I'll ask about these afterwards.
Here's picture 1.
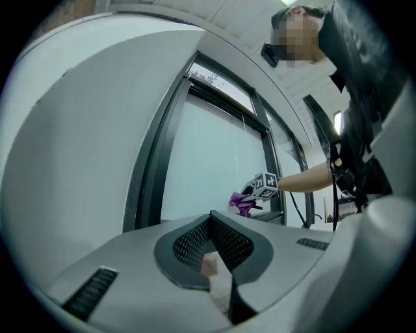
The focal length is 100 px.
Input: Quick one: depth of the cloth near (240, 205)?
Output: Approximately 0.444 m.
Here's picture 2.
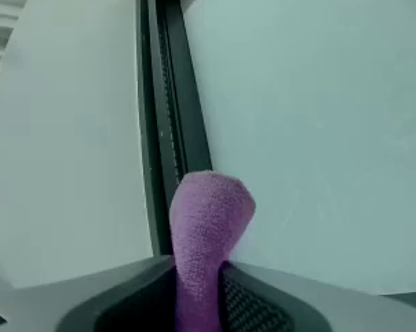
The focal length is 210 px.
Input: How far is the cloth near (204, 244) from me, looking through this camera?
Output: 0.101 m or so.
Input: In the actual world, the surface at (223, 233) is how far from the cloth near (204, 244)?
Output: Around 0.011 m.
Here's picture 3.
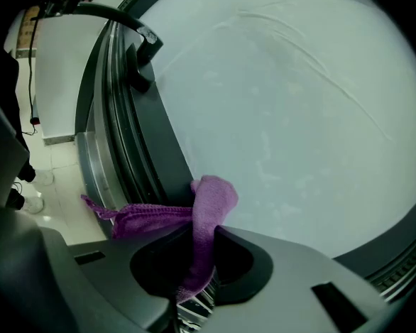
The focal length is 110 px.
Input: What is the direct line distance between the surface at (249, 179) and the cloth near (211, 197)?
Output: About 0.043 m, straight-line.
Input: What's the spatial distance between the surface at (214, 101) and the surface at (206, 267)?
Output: Looks like 0.178 m.
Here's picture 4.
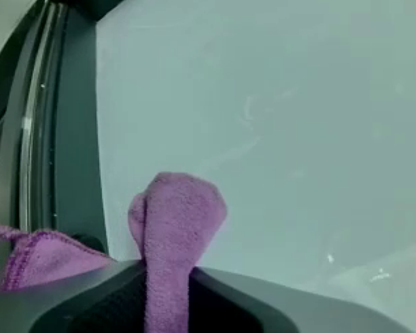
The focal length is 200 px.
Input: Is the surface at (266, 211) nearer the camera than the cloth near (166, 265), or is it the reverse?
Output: That's the cloth near (166, 265).
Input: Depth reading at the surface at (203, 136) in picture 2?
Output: Close to 0.357 m.
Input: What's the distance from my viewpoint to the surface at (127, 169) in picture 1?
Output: Its depth is about 0.235 m.
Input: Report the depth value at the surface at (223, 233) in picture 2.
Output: About 0.104 m.
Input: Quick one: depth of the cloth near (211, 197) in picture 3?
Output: Estimated at 0.102 m.
